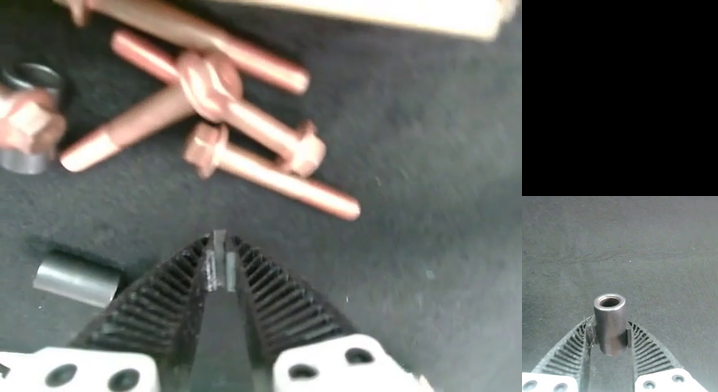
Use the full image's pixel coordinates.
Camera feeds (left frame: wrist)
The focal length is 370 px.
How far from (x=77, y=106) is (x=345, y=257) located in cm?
12.7

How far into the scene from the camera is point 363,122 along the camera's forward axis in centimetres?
13.1

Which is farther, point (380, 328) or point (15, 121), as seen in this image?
point (380, 328)

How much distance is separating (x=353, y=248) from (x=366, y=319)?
0.049 metres

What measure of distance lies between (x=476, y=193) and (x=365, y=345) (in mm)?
93

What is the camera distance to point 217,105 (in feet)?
0.400

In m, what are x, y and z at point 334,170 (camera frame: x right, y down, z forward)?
(0.031, -0.008, 0.143)

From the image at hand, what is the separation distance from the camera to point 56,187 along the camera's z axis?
0.161m

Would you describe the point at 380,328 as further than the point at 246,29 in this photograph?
Yes

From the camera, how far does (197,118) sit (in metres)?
0.138

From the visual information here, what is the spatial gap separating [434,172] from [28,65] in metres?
0.152

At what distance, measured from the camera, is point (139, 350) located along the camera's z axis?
3.14 inches

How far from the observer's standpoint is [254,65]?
0.119 m

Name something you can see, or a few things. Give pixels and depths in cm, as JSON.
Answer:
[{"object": "grey sleeve", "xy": [78, 280], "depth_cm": 17.5}]

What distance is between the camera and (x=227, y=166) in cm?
13.9

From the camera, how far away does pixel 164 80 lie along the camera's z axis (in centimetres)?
12.5

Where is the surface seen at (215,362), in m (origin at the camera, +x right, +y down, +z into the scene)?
(-0.023, 0.103, 0.222)

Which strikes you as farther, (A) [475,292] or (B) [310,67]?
(A) [475,292]
